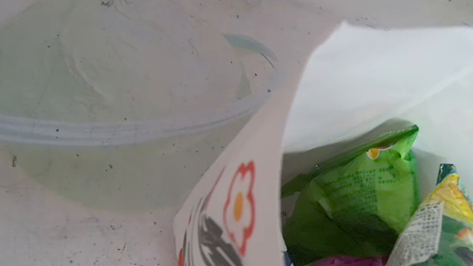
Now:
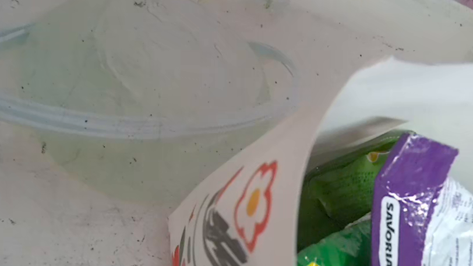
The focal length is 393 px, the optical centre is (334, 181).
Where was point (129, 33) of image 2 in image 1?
[97, 35]
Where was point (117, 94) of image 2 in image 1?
[88, 99]
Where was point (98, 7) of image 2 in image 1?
[63, 10]
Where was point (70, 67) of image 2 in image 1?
[37, 76]
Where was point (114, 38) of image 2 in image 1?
[82, 41]
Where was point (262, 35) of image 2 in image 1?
[239, 26]
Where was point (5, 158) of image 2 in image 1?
out of view
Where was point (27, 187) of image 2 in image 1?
out of view
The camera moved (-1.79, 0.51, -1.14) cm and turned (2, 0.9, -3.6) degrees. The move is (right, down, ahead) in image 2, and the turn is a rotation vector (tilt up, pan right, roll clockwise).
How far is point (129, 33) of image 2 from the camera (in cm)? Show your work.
Match in image 1: (97, 35)
Lens distortion: small, but non-square pixels can throw off triangulation
Depth by eye ≈ 34.2 cm
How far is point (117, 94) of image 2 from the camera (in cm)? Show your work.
Match in image 1: (88, 99)
Lens distortion: small, but non-square pixels can throw off triangulation
Depth by eye ≈ 32.2 cm
